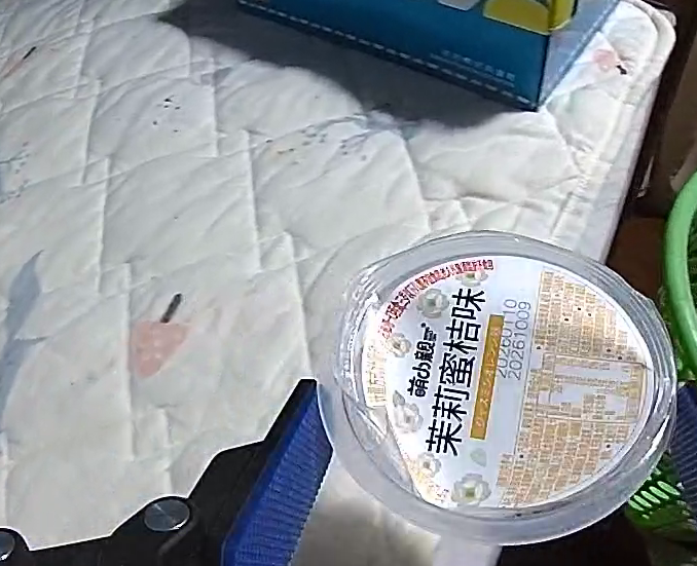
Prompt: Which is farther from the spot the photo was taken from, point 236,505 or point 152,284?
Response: Point 152,284 is more distant.

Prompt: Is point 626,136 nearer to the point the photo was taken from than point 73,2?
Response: Yes

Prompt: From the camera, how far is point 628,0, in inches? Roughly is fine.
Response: The camera is 15 inches from point 628,0.

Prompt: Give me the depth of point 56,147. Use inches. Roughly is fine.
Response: Around 13 inches.

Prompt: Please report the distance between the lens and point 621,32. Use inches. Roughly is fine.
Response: It's about 14 inches away.

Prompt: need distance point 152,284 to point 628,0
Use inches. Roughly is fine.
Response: roughly 14 inches

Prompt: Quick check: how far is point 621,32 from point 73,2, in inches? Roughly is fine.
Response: They're about 16 inches apart.

